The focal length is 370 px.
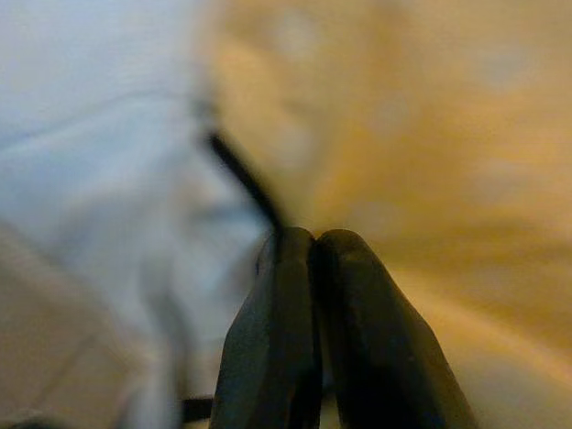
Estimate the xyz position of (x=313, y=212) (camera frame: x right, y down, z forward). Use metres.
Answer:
(0.007, -0.001, 0.101)

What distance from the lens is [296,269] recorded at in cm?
7.3

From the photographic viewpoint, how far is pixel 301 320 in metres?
0.061

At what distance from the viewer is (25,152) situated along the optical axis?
157mm

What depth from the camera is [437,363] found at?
0.199ft

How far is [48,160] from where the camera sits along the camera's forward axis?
0.156 m

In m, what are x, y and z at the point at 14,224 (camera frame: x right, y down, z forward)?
(-0.119, 0.004, 0.162)

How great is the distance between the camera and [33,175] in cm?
15.7

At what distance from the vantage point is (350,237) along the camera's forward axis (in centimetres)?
8.7

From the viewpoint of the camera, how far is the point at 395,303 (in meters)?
0.065

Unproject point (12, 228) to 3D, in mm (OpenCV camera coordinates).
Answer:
(-120, 6, 163)

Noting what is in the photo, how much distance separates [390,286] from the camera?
69 mm
